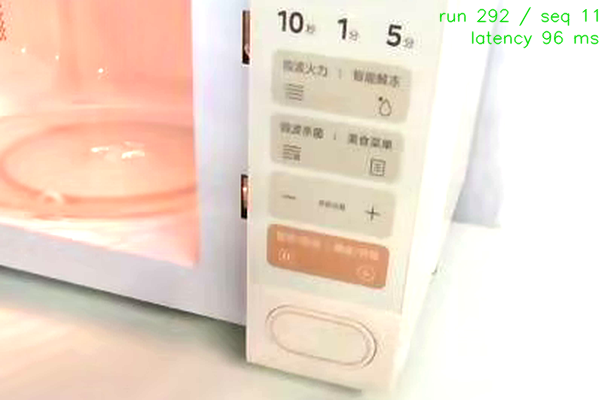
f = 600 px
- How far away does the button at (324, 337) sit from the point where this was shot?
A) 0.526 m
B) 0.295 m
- B)
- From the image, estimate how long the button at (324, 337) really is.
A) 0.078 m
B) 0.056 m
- B)
